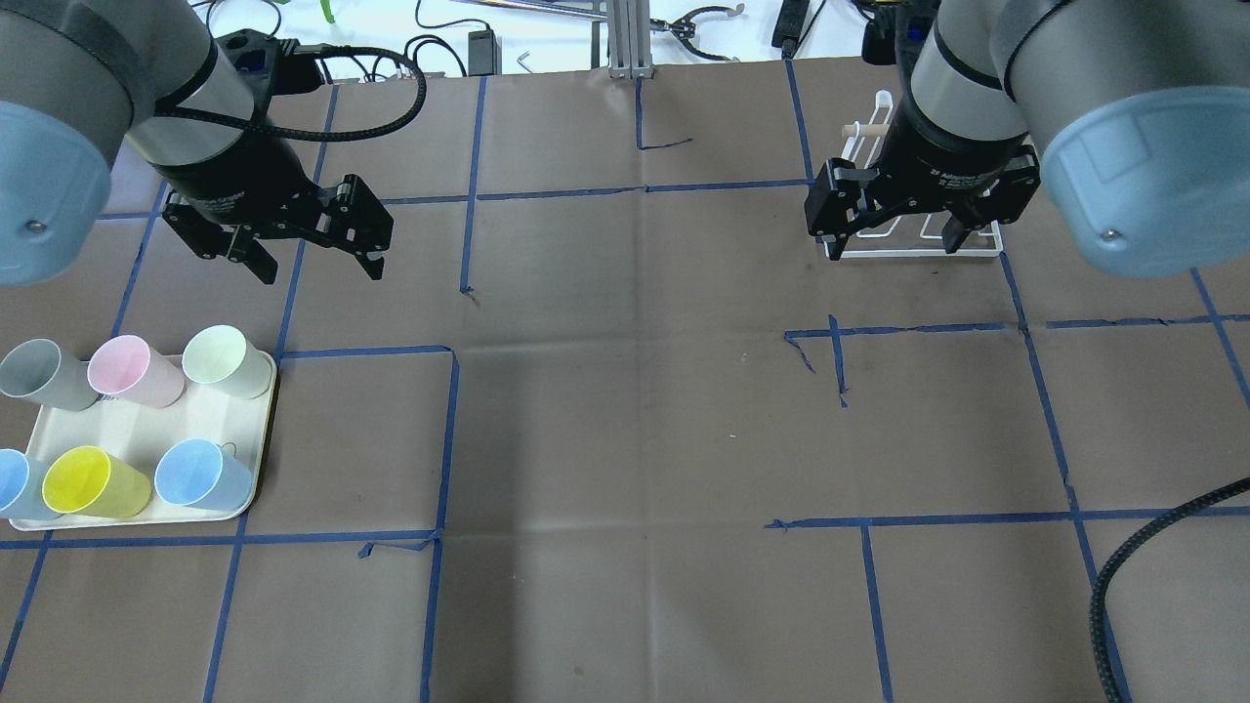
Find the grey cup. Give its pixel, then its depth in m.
(35, 368), 0.859 m
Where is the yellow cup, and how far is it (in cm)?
(87, 480), 80.7 cm
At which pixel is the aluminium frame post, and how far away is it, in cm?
(630, 57), 103.3 cm
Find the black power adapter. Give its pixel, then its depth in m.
(483, 47), 1.216 m
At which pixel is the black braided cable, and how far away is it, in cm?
(1099, 620), 71.4 cm
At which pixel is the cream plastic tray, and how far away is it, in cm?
(197, 458), 80.2 cm
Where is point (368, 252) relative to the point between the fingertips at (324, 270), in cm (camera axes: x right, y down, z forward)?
5.0, -1.0, -3.6
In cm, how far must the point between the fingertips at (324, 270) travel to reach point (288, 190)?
12.5
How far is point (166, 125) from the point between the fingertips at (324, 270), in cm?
20.5
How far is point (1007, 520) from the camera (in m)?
0.769
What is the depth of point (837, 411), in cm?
83.3
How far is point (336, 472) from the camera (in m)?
0.833
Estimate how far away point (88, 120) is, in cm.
29.0
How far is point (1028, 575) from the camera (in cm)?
74.3
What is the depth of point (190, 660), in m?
0.751
